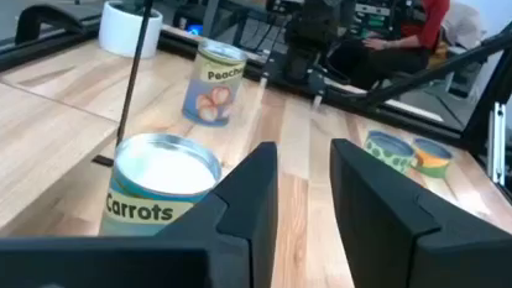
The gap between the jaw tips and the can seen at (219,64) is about forty centimetres.
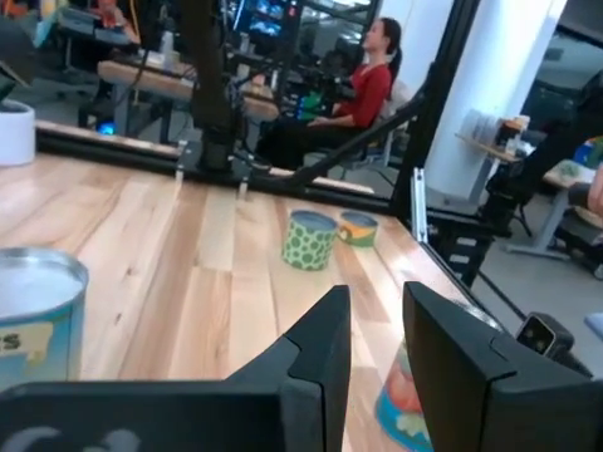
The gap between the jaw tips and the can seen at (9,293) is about twenty centimetres.
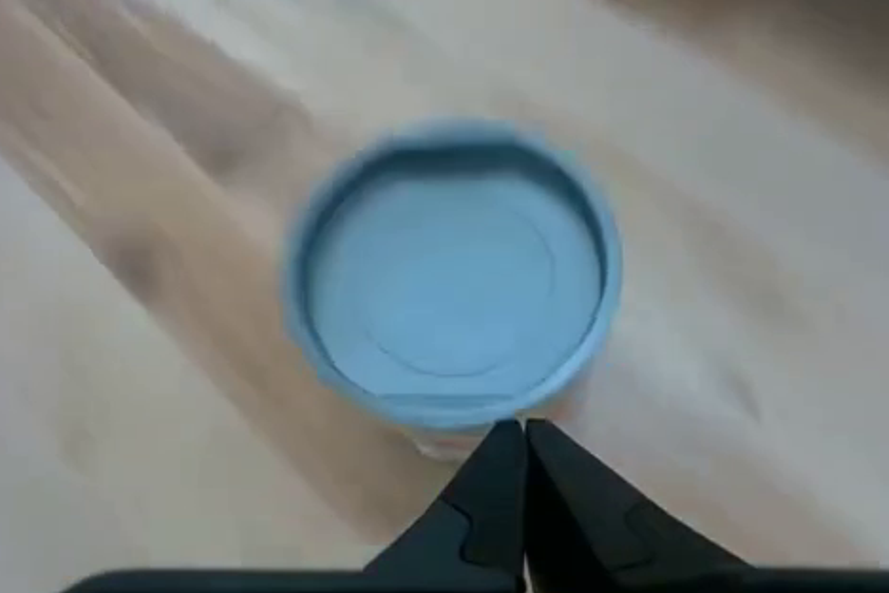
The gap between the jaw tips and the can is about four centimetres.
